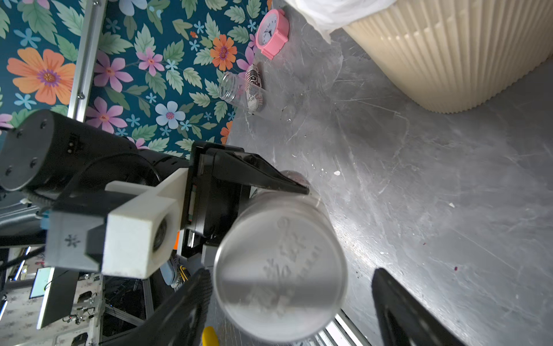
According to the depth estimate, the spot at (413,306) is 6.8 centimetres from the camera.
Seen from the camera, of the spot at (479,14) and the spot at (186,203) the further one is the spot at (186,203).
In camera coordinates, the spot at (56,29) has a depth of 44.8 centimetres.
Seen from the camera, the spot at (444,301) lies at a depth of 24.7 centimetres.
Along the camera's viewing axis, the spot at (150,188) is 13.3 centimetres out.
